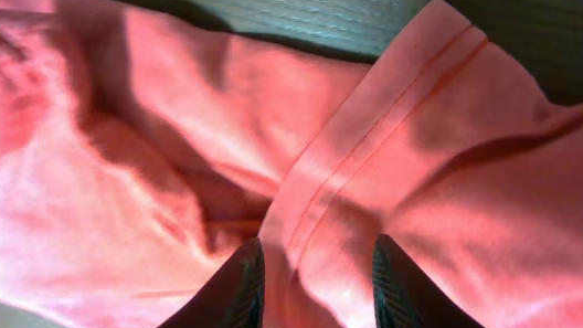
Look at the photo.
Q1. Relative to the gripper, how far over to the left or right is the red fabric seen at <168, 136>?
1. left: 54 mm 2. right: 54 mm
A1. 1. left: 54 mm

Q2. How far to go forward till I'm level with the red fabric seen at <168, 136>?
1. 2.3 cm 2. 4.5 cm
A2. 2. 4.5 cm

